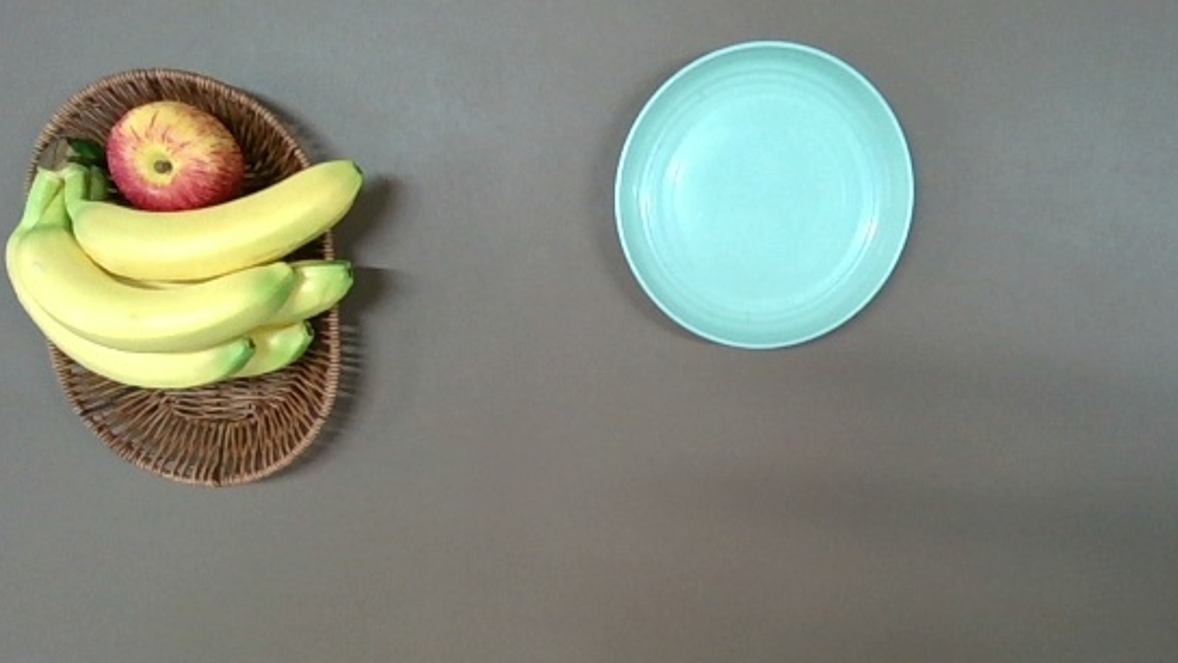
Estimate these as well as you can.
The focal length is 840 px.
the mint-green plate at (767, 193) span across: 19.9 cm
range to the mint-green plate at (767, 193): 57.5 cm
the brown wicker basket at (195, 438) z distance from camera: 60.8 cm
